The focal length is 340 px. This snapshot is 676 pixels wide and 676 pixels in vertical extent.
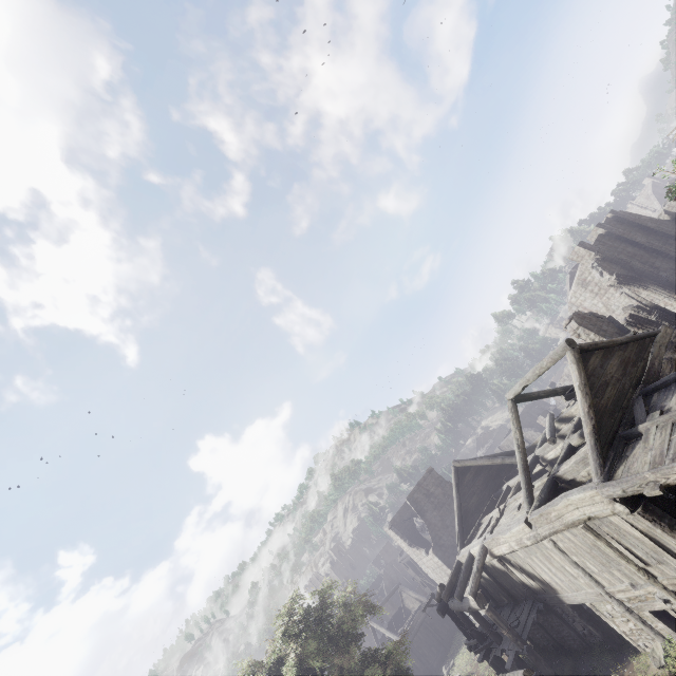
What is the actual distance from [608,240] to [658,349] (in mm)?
22652

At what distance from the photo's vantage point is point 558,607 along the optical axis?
48.9 ft

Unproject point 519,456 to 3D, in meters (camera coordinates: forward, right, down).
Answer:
(15.10, 8.09, 5.31)

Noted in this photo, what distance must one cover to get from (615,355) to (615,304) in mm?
21187

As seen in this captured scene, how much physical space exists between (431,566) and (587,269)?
97.0 feet

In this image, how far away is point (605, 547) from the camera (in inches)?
423

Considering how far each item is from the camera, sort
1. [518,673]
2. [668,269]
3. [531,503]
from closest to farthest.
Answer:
[518,673] → [531,503] → [668,269]

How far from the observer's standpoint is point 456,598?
56.7ft

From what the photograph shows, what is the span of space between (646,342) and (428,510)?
23101mm

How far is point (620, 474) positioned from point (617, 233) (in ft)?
98.6

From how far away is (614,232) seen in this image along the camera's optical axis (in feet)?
100

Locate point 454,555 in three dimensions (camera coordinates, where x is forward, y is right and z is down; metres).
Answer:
(28.22, 9.74, 18.12)

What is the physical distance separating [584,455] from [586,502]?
2.48 meters

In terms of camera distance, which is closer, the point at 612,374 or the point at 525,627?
the point at 612,374

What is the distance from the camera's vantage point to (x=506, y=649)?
1558 centimetres

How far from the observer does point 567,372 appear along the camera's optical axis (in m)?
40.1

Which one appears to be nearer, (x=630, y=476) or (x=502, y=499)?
(x=630, y=476)

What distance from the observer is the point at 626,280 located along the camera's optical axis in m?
25.5

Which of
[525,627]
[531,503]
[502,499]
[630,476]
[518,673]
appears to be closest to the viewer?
[630,476]

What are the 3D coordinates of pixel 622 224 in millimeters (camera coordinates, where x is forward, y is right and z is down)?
(32750, 27582, -11002)

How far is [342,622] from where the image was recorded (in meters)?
21.1

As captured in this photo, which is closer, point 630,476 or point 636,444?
point 630,476

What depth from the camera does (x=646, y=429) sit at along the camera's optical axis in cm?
1008
